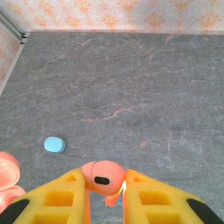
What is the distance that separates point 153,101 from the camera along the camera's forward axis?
0.49 meters

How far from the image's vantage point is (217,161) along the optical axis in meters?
0.40

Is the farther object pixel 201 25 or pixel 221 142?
pixel 201 25

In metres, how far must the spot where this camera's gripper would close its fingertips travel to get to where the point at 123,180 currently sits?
0.01

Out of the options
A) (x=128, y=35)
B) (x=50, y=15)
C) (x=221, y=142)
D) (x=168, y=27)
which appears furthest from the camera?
(x=50, y=15)

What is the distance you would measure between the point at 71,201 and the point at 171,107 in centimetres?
43.7

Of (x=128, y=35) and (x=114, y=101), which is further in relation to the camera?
(x=128, y=35)

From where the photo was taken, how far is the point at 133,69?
1.773 feet

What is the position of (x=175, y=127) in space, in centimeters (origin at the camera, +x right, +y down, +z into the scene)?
(15.6, 3.8, 45.2)

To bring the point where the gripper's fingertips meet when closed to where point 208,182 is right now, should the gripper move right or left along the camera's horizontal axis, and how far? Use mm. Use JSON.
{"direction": "right", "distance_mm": 210}

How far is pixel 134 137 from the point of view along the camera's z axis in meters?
0.47

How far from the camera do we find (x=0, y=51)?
719mm

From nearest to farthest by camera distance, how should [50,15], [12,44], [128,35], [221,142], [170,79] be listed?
[221,142] → [170,79] → [128,35] → [50,15] → [12,44]

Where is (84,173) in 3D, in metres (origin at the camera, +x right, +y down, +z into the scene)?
(-0.012, 0.027, 0.081)

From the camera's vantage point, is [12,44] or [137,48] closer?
[137,48]

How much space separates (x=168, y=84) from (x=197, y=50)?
4.96 inches

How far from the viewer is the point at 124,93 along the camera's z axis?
521mm

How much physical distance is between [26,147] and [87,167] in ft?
1.75

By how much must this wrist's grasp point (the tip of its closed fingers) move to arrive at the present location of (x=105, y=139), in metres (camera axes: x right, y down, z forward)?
(-0.015, 0.040, 0.396)

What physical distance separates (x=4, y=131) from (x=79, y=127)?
0.906 feet

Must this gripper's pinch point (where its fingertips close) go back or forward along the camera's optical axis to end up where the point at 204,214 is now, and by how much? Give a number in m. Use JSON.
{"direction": "back", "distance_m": 0.038}

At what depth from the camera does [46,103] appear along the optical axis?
585mm

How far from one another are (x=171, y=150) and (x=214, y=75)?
22.3 cm

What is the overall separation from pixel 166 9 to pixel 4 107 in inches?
23.85

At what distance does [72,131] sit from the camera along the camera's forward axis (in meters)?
0.53

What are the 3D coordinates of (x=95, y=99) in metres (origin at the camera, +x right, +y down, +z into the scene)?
(-0.049, -0.038, 0.540)

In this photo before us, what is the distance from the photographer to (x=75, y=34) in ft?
2.15
